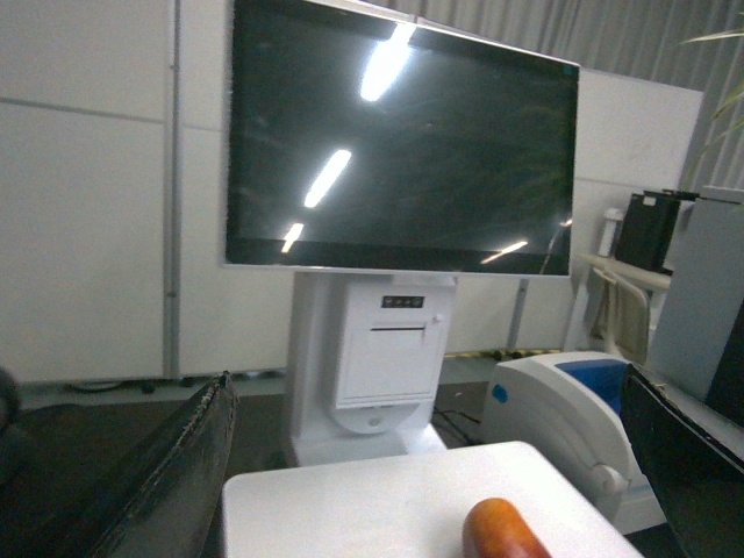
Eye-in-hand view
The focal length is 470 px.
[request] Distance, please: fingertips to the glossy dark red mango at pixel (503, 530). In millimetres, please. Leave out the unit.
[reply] 303
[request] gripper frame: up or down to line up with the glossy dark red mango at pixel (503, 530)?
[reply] down
